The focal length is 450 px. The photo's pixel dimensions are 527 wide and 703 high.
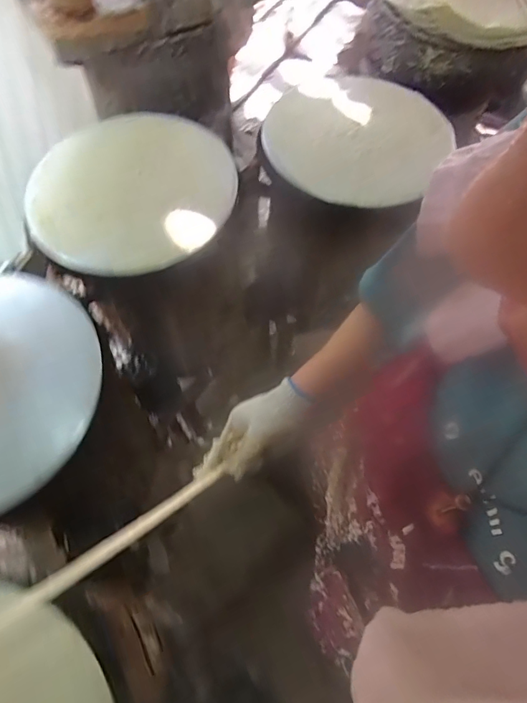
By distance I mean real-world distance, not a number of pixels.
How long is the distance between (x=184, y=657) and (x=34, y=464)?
81.4cm

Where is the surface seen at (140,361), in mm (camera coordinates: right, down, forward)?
(-283, 24, 1030)

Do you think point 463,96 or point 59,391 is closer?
point 59,391

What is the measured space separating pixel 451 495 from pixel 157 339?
894 mm

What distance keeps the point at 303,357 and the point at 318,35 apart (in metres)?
1.956

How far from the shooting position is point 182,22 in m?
0.941

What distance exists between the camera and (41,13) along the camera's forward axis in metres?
0.853

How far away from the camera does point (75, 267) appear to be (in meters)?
0.769

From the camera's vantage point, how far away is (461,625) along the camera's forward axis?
257 mm

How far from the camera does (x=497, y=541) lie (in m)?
0.241

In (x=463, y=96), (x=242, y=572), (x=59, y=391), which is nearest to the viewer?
(x=59, y=391)

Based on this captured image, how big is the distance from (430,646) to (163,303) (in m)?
0.871

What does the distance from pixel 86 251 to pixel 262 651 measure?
105.8cm

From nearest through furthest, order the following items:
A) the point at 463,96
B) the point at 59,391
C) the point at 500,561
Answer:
1. the point at 500,561
2. the point at 59,391
3. the point at 463,96

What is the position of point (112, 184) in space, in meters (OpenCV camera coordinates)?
(-0.275, -0.303, 0.816)

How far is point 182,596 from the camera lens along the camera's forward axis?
1.229m

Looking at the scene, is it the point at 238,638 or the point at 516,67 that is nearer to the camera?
the point at 516,67

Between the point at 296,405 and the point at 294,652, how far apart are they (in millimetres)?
933

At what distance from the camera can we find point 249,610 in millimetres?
1224

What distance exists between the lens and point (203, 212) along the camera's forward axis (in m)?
0.800

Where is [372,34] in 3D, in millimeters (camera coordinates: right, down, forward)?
(273, -790, 1117)

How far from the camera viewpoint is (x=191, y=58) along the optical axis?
0.986 metres

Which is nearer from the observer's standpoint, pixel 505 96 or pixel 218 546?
pixel 505 96
